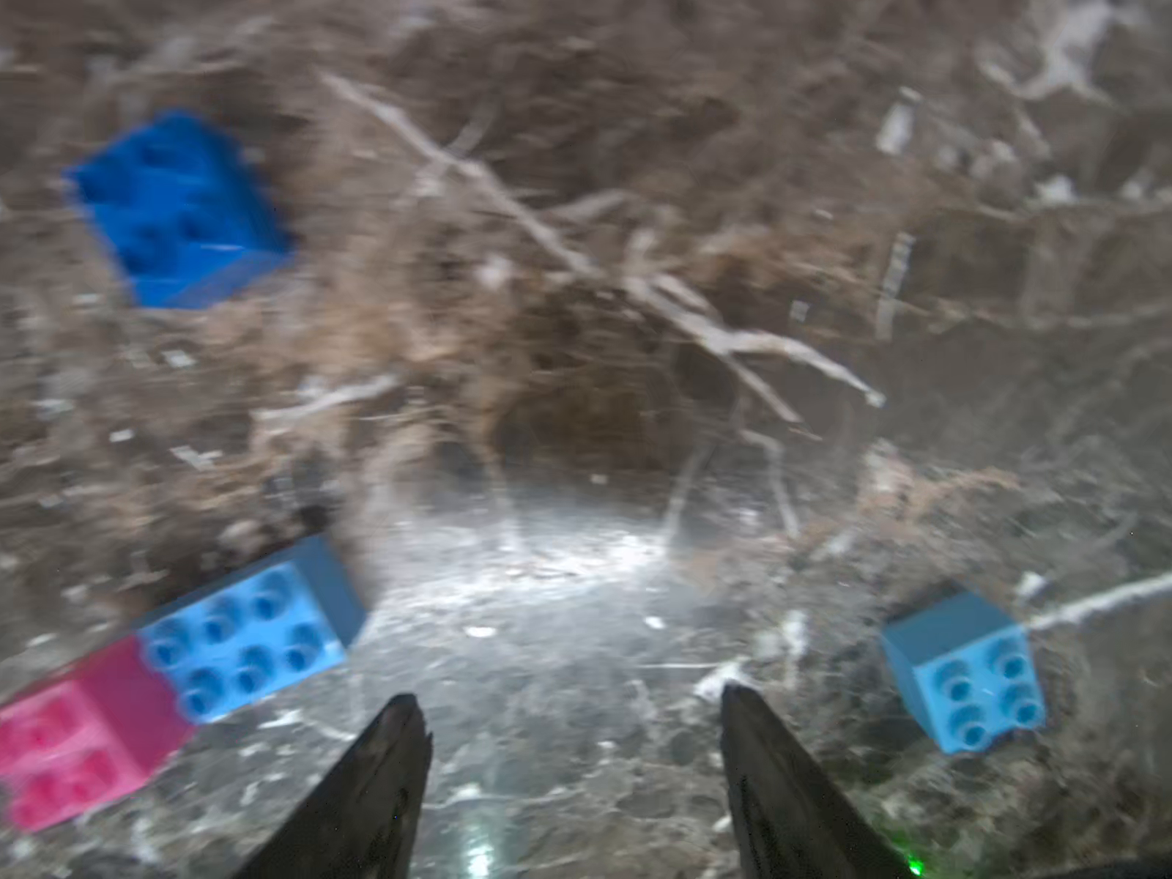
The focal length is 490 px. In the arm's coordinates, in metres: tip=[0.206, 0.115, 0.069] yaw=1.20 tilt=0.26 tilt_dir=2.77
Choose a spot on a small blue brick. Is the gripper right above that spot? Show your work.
Small blue brick: at (959, 648)
Spot straight below the gripper: (576, 565)
Gap right in the image ≈ 0.113 m
Gap up in the image ≈ -0.017 m
Image right, in the arm's axes = (cos(yaw), sin(yaw)) = (cos(1.20), sin(1.20)) = (0.362, 0.932)
Image up, in the arm's axes = (-sin(yaw), cos(yaw)) = (-0.932, 0.362)
Move = gap right * image right + gap up * image up = 0.113 * (0.362, 0.932) + (-0.017) * (-0.932, 0.362) = (0.057, 0.099) m
Target = tip + move = (0.206, 0.115) + (0.057, 0.099) = (0.263, 0.214) m
Length of the move = sqrt(0.057^2 + 0.099^2) = 0.114 m
Lined up (within 0.02 m)? 0.114 >= 0.02, so no
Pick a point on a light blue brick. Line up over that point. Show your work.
Light blue brick: at (275, 620)
Spot straight below the gripper: (576, 565)
Gap right in the image ≈ -0.083 m
Gap up in the image ≈ -0.005 m
Image right, in the arm's axes = (cos(yaw), sin(yaw)) = (cos(1.20), sin(1.20)) = (0.362, 0.932)
Image up, in the arm's axes = (-sin(yaw), cos(yaw)) = (-0.932, 0.362)
Move = gap right * image right + gap up * image up = -0.083 * (0.362, 0.932) + (-0.005) * (-0.932, 0.362) = (-0.025, -0.079) m
Target = tip + move = (0.206, 0.115) + (-0.025, -0.079) = (0.181, 0.036) m
Length of the move = sqrt((-0.025)^2 + (-0.079)^2) = 0.083 m
Lined up to begin with (within 0.02 m)? 0.083 >= 0.02, so no
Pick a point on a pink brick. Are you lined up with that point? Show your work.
Pink brick: at (89, 730)
Spot straight below the gripper: (576, 565)
Gap right in the image ≈ -0.120 m
Gap up in the image ≈ -0.022 m
Image right, in the arm's axes = (cos(yaw), sin(yaw)) = (cos(1.20), sin(1.20)) = (0.362, 0.932)
Image up, in the arm's axes = (-sin(yaw), cos(yaw)) = (-0.932, 0.362)
Move = gap right * image right + gap up * image up = -0.120 * (0.362, 0.932) + (-0.022) * (-0.932, 0.362) = (-0.023, -0.120) m
Target = tip + move = (0.206, 0.115) + (-0.023, -0.120) = (0.183, -0.005) m
Length of the move = sqrt((-0.023)^2 + (-0.120)^2) = 0.122 m
Lined up (within 0.02 m)? 0.122 >= 0.02, so no
